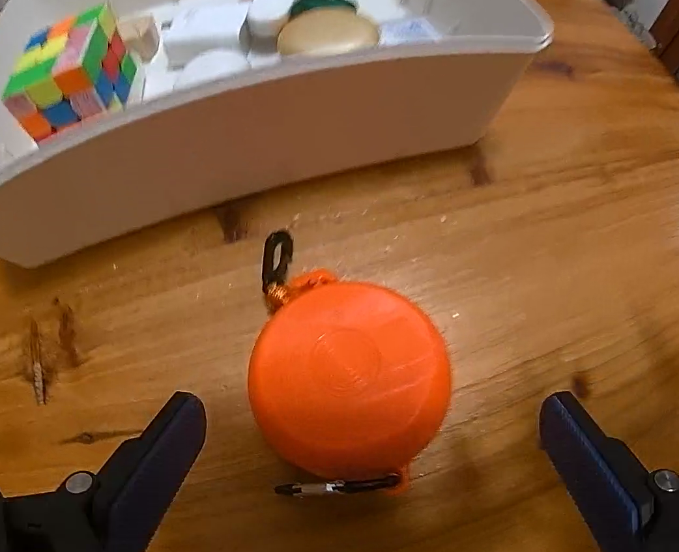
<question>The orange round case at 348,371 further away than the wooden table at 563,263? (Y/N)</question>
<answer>N</answer>
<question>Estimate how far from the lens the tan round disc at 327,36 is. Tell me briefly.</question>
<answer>Roughly 0.175 meters from the viewpoint.</answer>
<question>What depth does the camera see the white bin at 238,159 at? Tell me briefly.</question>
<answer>0.162 meters.</answer>
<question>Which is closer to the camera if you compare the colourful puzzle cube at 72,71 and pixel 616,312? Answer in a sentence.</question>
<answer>The colourful puzzle cube at 72,71 is nearer the lens.</answer>
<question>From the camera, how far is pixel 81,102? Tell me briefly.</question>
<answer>Depth: 0.153 meters.</answer>
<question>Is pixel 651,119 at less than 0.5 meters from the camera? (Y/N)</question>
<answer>Y</answer>
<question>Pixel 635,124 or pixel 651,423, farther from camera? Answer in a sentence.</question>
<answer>Pixel 635,124 is further away.</answer>
